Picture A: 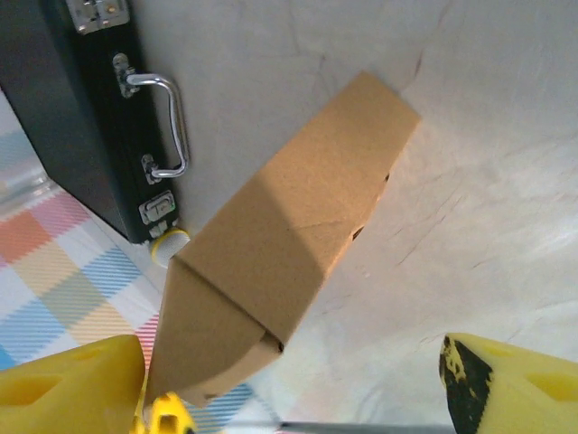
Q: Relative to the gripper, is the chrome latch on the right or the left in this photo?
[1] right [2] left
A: 2
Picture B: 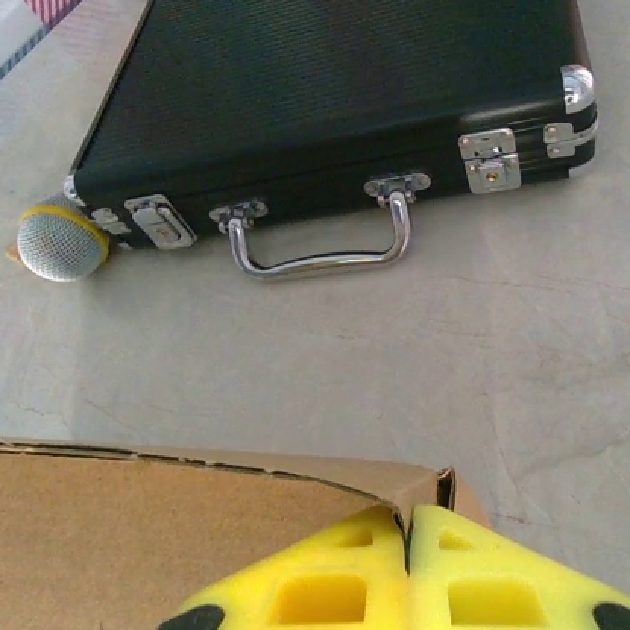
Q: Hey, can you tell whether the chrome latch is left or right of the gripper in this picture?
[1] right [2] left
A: 1
